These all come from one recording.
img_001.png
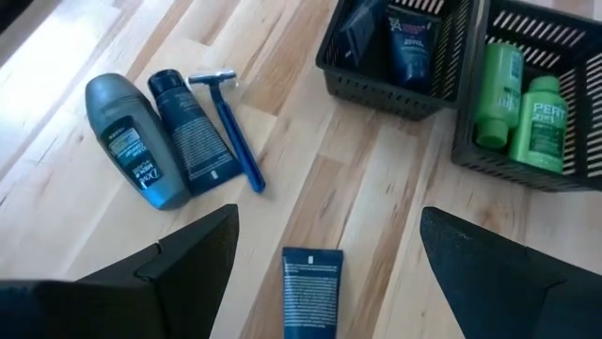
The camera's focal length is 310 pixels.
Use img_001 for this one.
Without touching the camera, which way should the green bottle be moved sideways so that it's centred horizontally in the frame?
left
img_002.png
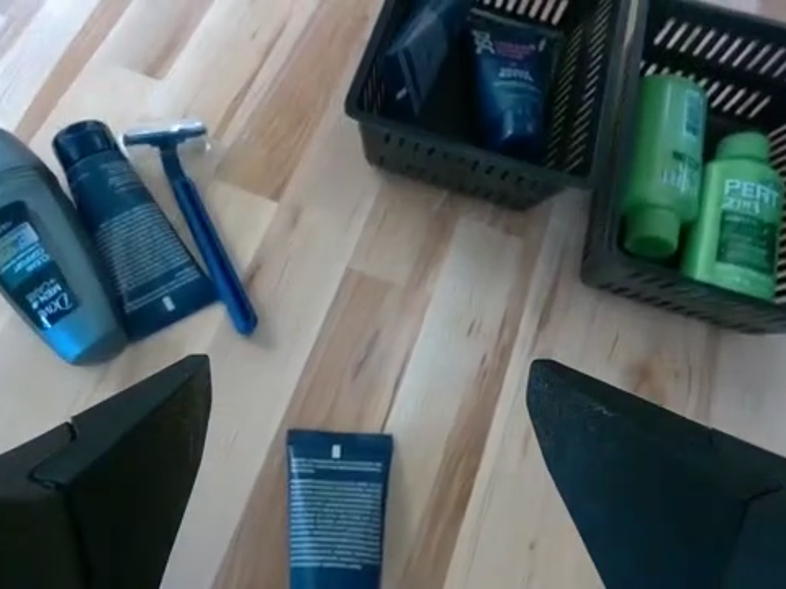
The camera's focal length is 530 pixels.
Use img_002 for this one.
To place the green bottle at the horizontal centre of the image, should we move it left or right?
left
